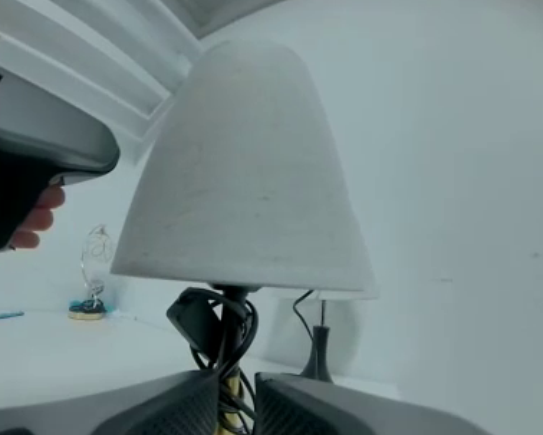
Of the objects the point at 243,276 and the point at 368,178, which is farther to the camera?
the point at 368,178

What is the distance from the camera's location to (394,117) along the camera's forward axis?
2.001 feet

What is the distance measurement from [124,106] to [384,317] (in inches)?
63.65

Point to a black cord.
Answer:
(207, 322)

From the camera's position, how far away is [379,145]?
1.970 ft

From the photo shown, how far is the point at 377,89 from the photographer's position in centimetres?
65.8

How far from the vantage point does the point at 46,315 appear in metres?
0.524

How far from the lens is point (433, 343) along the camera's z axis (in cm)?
40.1

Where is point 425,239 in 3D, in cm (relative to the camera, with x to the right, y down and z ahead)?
(37.4, 3.7, 48.4)

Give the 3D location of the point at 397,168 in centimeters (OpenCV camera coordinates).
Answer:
(33.3, -13.8, 56.4)

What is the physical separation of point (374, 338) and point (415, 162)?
460mm

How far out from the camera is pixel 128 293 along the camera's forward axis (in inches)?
32.72

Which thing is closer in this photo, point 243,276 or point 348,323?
point 243,276

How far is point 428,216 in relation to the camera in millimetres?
497

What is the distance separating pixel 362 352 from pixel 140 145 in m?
1.448

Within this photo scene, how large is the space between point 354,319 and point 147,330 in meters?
0.700

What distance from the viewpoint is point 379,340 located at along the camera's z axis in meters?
0.451
